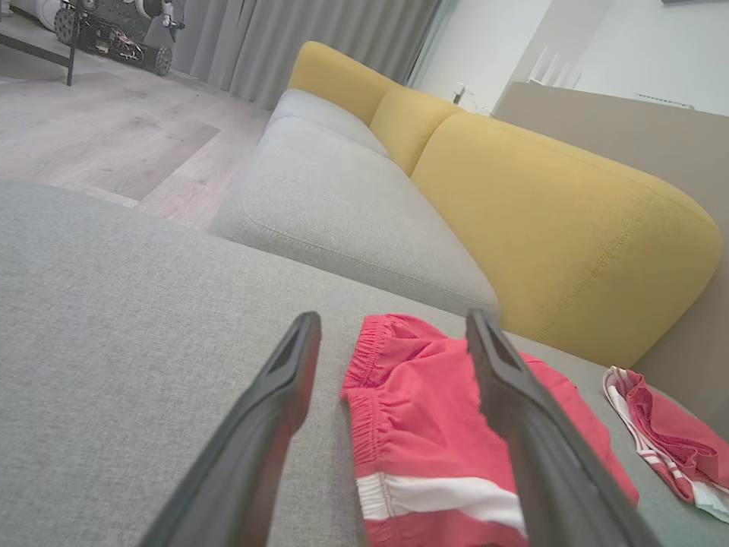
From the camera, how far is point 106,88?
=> 1955 mm
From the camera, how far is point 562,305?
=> 685 mm
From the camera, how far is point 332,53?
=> 2619 mm
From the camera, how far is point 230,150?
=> 1940 mm
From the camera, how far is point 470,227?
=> 1036 mm
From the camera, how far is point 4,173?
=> 977 mm
